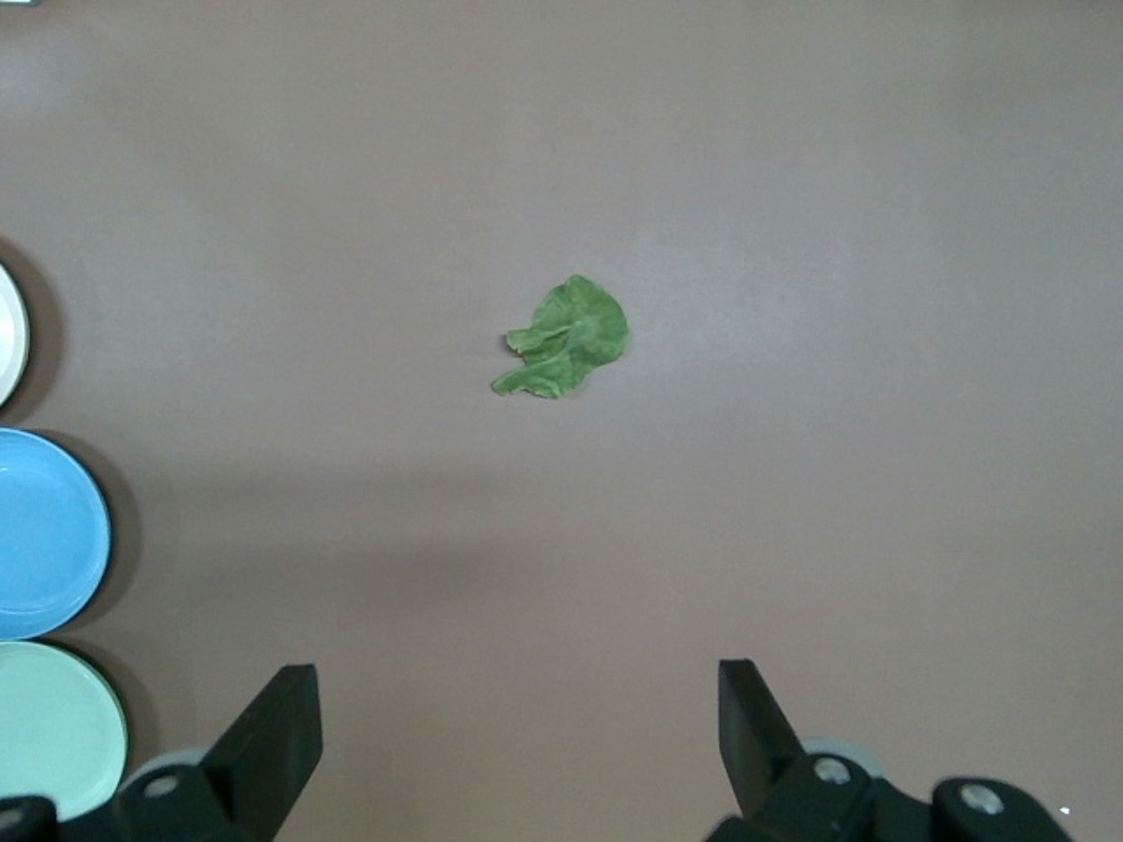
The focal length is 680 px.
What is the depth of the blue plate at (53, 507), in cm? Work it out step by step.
True size ~ 17.1 cm
Edges: (55, 444), (55, 627)
Size in the image = 627 - 444 = 183 px
Depth = focal length * true size / size in the image = 680 * 17.1 / 183 = 63.5 cm
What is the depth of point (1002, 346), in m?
0.63
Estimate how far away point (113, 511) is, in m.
0.64
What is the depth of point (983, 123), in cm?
61.8
